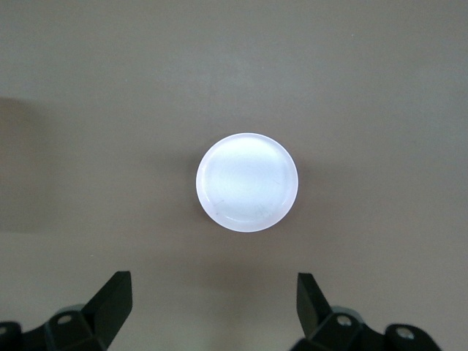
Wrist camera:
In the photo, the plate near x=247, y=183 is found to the right of the gripper.
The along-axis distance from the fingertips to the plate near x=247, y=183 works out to 36 centimeters.
